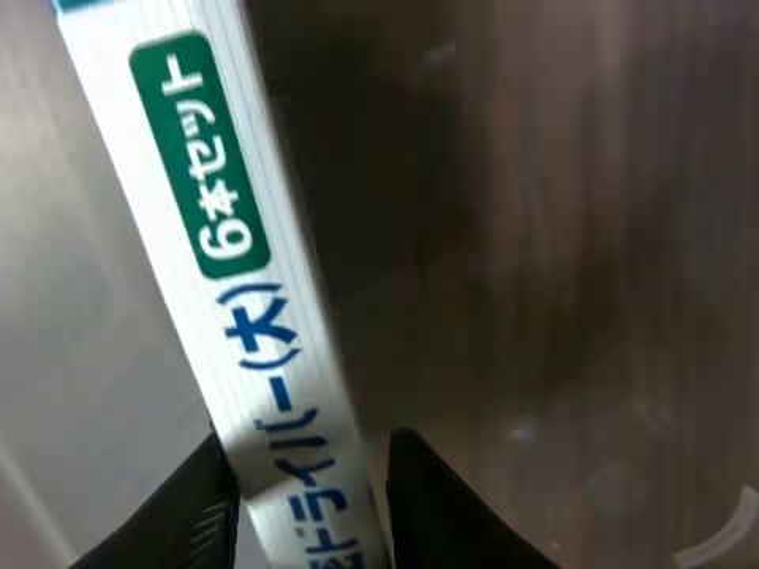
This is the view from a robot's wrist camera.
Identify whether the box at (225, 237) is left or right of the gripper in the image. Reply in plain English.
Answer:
In the photo, the box at (225, 237) is found to the left of the gripper.
